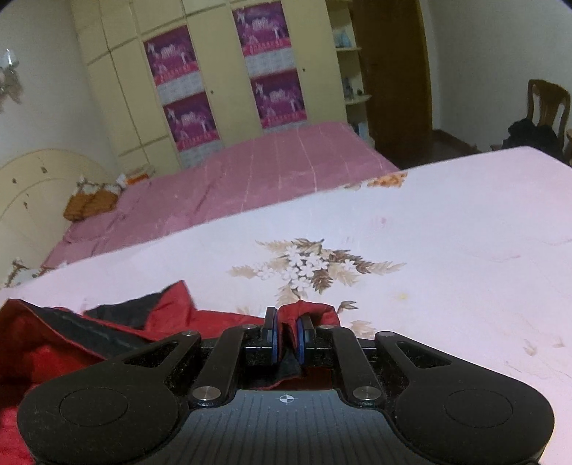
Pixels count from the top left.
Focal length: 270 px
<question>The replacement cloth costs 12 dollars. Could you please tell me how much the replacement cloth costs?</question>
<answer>The replacement cloth costs 12 dollars.</answer>
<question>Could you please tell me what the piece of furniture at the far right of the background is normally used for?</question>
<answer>It is a chair, which is normally used for sitting on.</answer>
<question>More than 4 metres between the camera and the brown door at x=392, y=70? (yes/no)</question>
<answer>no</answer>
<question>Say the depth of pixel x=232, y=142. (in metres) Roughly is fine. Digits only.</question>
<answer>2.2</answer>
<question>What's the depth to pixel x=165, y=157 (metres)? Roughly is fine. Digits only.</question>
<answer>2.1</answer>
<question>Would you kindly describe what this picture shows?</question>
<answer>A dark two-fingered gripper is over red and black fabric on a white surface with a floral design, with a room in the background.</answer>
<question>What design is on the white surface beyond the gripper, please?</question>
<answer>Flowers and leaves</answer>
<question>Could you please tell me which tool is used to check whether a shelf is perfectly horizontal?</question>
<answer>A spirit level</answer>
<question>Okay, pixel x=126, y=123 versus pixel x=465, y=140: which one's closer to the camera?</question>
<answer>pixel x=126, y=123</answer>
